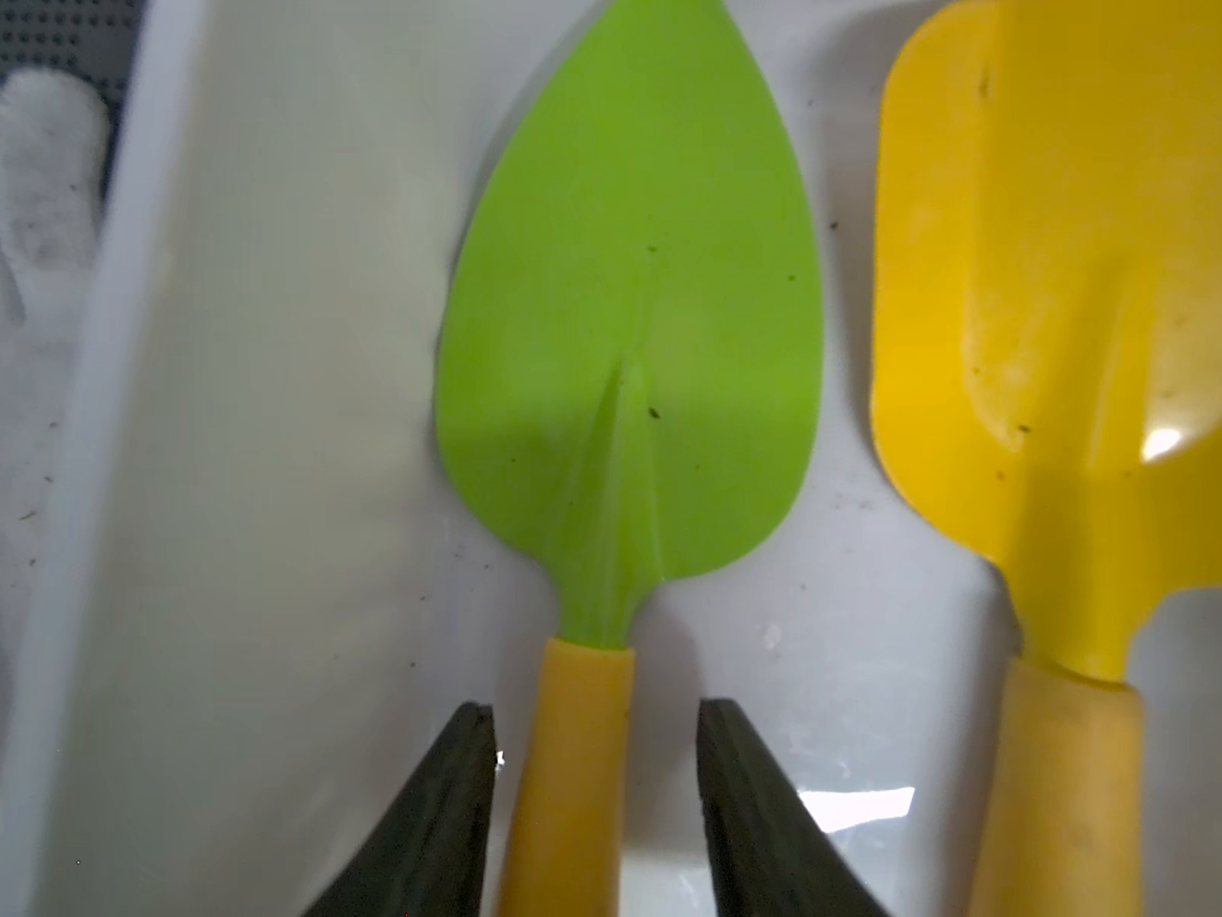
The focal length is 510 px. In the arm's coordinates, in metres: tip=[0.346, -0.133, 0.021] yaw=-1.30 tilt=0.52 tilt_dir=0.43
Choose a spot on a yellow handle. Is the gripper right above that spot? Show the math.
Yellow handle: pixel (561, 864)
Where the gripper would land: (587, 733)
Gap right in the picture ≈ -0.003 m
Gap up in the picture ≈ -0.013 m
Picture right, in the arm's axes = (cos(yaw), sin(yaw)) = (cos(-1.30), sin(-1.30)) = (0.267, -0.964)
Picture up, in the arm's axes = (-sin(yaw), cos(yaw)) = (0.964, 0.267)
Move = gap right × picture right + gap up × picture up = -0.003 × (0.267, -0.964) + (-0.013) × (0.964, 0.267) = (-0.013, -0.001) m
New position = tip + move = (0.346, -0.133) + (-0.013, -0.001) = (0.333, -0.134) m
Distance to move = √((-0.013)² + (-0.001)²) = 0.013 m
Lined up (within 0.02 m)? 0.013 < 0.02, so yes
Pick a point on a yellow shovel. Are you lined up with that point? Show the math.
Yellow shovel: pixel (1091, 409)
Where the gripper would land: (587, 733)
Gap right in the picture ≈ 0.085 m
Gap up in the picture ≈ 0.055 m
Picture right, in the arm's axes = (cos(yaw), sin(yaw)) = (cos(-1.30), sin(-1.30)) = (0.267, -0.964)
Picture up, in the arm's axes = (-sin(yaw), cos(yaw)) = (0.964, 0.267)
Move = gap right × picture right + gap up × picture up = 0.085 × (0.267, -0.964) + 0.055 × (0.964, 0.267) = (0.076, -0.067) m
New position = tip + move = (0.346, -0.133) + (0.076, -0.067) = (0.422, -0.200) m
Distance to move = √(0.076² + (-0.067)²) = 0.101 m
Lined up (within 0.02 m)? 0.101 ≥ 0.02, so no
